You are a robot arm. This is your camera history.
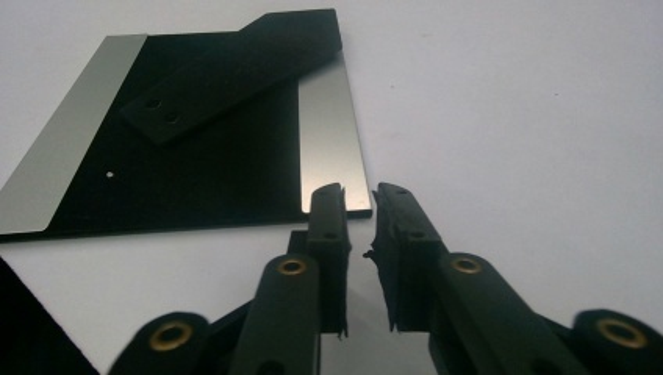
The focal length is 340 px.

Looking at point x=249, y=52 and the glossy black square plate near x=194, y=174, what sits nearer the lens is the glossy black square plate near x=194, y=174.
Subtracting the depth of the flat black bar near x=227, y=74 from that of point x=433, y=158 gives -3 centimetres.
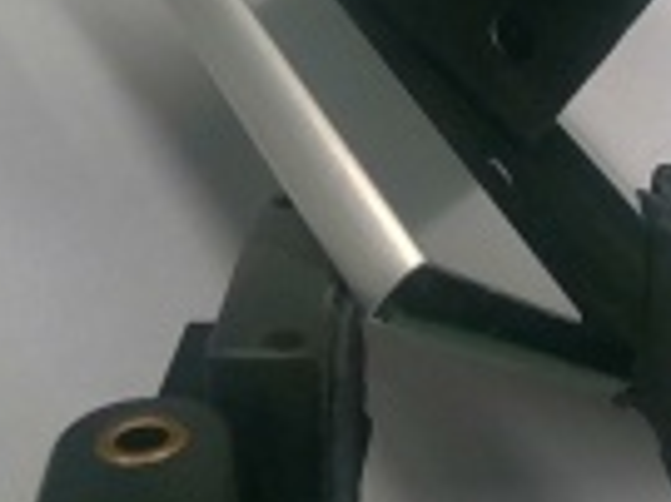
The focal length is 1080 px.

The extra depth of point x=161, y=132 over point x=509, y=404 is 3 centimetres.
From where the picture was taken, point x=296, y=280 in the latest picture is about 8 centimetres away.
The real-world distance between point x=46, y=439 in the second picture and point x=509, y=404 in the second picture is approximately 8 centimetres.
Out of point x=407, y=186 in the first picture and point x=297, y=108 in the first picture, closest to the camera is point x=407, y=186 in the first picture.
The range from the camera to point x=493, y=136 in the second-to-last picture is 18 centimetres.
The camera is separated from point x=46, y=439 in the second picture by 18 centimetres.
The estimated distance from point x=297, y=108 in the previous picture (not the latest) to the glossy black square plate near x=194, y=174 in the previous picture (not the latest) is 7 centimetres.
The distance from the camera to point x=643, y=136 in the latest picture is 26 centimetres.
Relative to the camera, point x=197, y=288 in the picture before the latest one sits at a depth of 13 centimetres.
